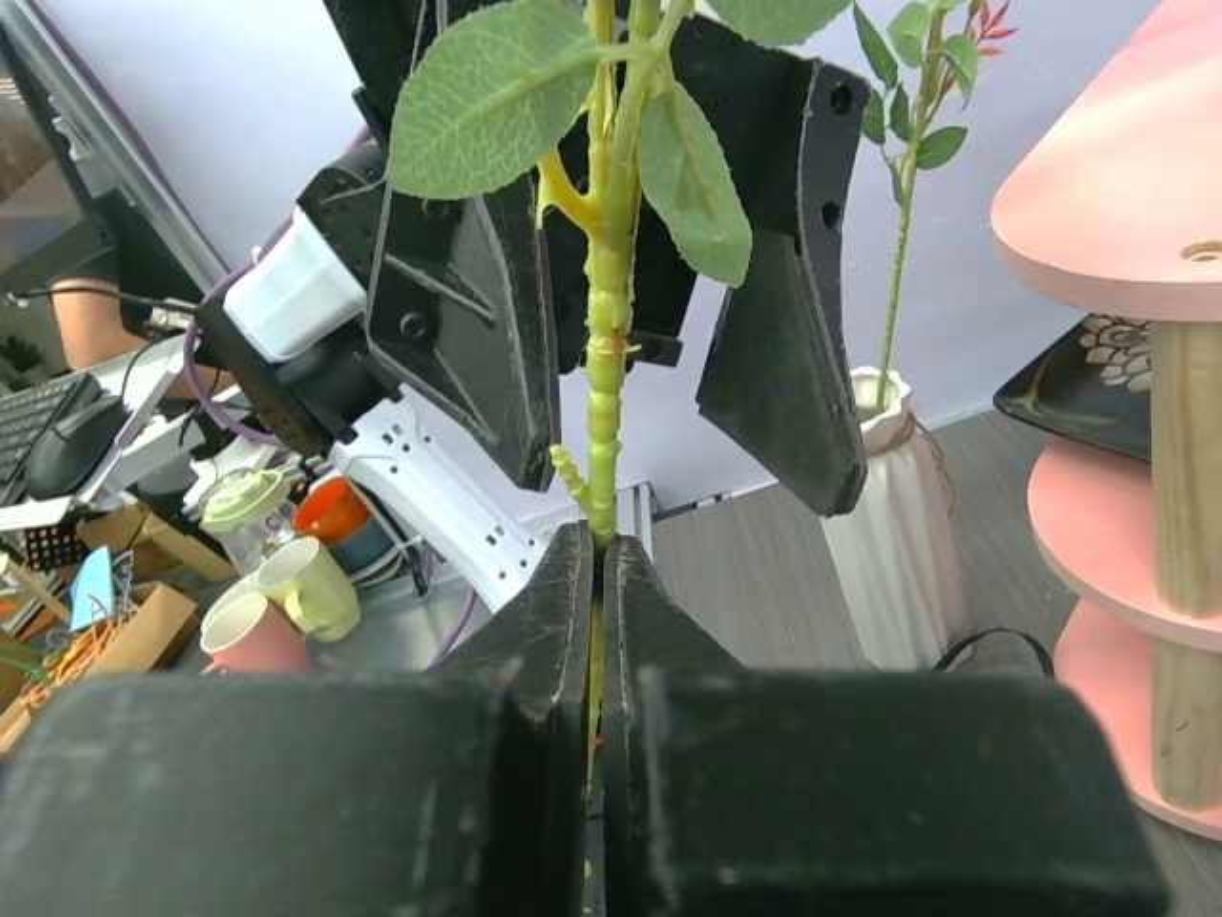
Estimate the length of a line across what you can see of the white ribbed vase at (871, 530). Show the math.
Actual size ≈ 7.7 cm
Opposite edges: (830, 542), (947, 509)
Size in the image = √((947 - 830)² + (542 - 509)²) = 122 px
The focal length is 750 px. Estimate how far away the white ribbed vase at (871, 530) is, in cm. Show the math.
Distance from the camera = focal length · actual size / size in the image = 750 · 7.7 / 122 = 47.3 cm
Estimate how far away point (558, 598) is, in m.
0.10
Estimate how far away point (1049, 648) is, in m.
0.53
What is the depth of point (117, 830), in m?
0.03
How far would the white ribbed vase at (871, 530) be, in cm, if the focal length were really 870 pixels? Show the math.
Distance from the camera = focal length · actual size / size in the image = 870 · 7.7 / 122 = 54.9 cm
